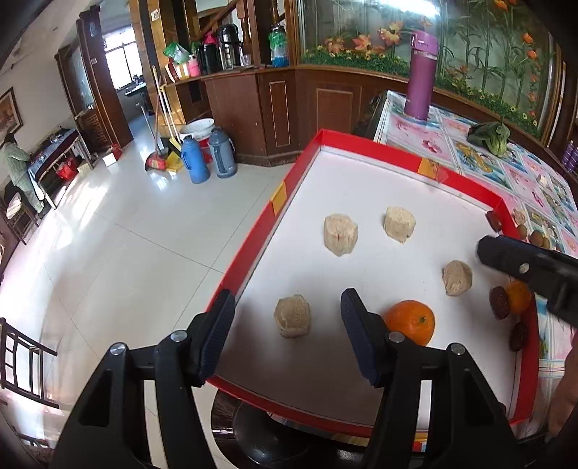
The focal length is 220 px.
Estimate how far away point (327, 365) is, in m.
0.117
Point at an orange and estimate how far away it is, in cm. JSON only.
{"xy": [412, 318], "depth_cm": 10.1}
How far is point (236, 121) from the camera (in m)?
1.360
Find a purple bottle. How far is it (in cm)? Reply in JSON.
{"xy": [416, 100], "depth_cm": 37.6}
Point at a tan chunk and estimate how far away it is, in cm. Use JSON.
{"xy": [340, 232], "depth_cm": 15.4}
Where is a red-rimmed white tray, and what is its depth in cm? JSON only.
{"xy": [307, 380], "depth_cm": 11.2}
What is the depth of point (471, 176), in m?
0.255
